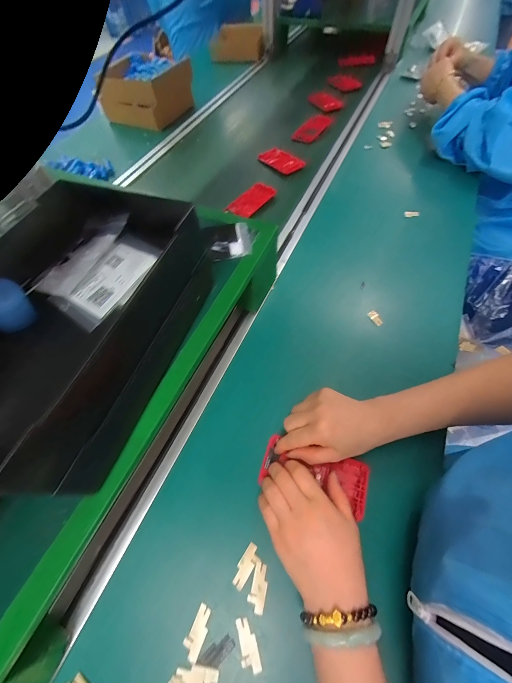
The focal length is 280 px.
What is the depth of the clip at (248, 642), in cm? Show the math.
Opposite edges: (244, 617), (254, 675)
Real size ≈ 5.7 cm
Size in pixels = √((254 - 244)² + (675 - 617)²) = 59 px
Distance = focal length × real size / size in pixels = 280 × 5.7 / 59 = 27.1 cm
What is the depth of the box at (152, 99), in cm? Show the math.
Opposite edges: (99, 96), (193, 96)
Real size ≈ 27.5 cm
Size in pixels = 193 - 99 = 94 px
Distance = focal length × real size / size in pixels = 280 × 27.5 / 94 = 81.9 cm
